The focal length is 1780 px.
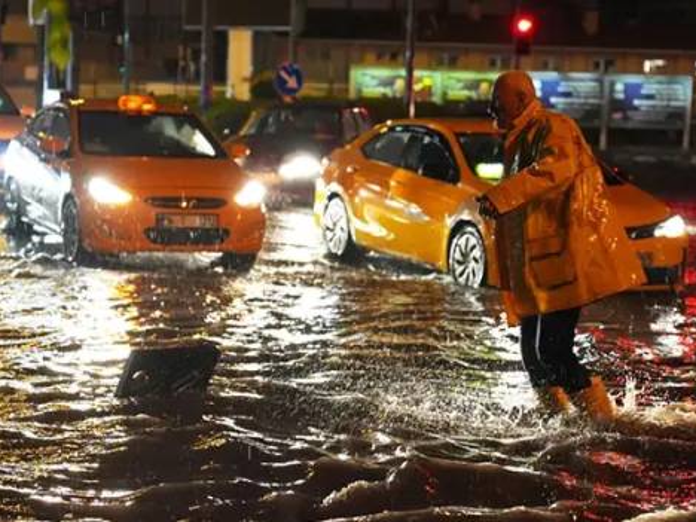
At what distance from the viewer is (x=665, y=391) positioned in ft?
33.0

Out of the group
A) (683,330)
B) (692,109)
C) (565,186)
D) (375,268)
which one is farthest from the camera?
(692,109)

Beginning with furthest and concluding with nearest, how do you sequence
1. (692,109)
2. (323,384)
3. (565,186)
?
(692,109)
(323,384)
(565,186)

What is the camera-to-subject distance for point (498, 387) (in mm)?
10040

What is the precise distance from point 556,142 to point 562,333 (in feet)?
3.38

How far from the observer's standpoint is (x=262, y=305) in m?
13.7

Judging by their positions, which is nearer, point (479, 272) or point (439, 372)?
point (439, 372)

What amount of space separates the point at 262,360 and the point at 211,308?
8.57 ft

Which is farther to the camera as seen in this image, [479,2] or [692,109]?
[479,2]

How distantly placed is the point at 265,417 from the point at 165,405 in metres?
0.59

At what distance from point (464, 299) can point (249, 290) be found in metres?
1.79

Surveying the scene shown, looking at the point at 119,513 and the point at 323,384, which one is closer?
the point at 119,513

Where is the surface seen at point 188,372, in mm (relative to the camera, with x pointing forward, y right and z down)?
(9734, -873, 609)

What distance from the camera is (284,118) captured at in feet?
89.3

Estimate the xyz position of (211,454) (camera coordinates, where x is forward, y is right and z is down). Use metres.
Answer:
(8.21, -0.63, 0.89)

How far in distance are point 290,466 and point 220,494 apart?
0.59 meters

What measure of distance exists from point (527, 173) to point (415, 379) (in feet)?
7.15

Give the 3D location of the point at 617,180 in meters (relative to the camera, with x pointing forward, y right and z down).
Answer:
(15.71, 2.37, -0.71)

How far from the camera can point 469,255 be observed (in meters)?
14.9

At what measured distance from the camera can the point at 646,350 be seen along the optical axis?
1181cm

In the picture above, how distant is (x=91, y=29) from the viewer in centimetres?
582

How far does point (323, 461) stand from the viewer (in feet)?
26.4

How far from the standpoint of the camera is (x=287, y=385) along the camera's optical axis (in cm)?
1004
